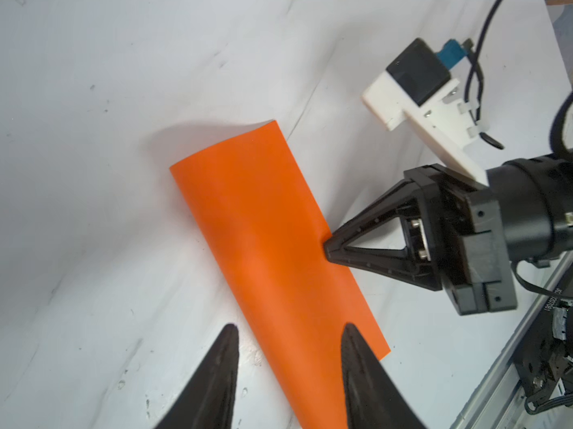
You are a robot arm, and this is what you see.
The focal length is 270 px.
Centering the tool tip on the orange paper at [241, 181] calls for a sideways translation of 3 centimetres left.
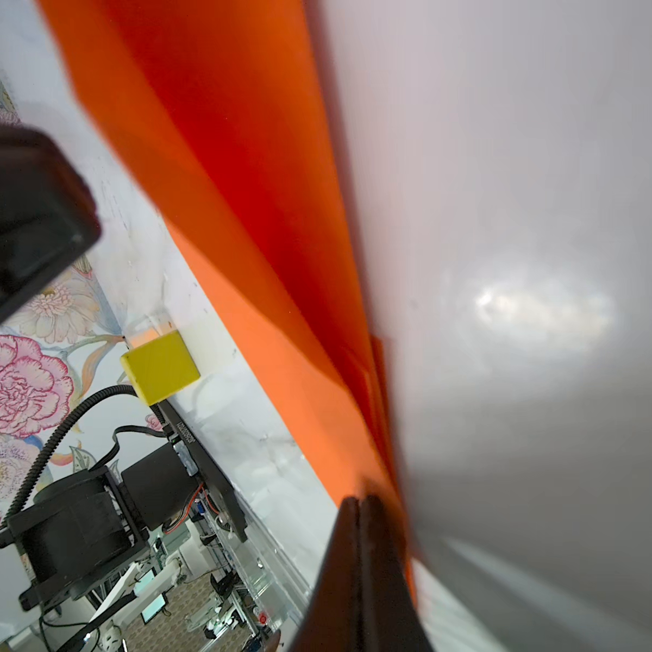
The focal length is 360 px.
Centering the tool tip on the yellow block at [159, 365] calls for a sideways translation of 11 centimetres left.
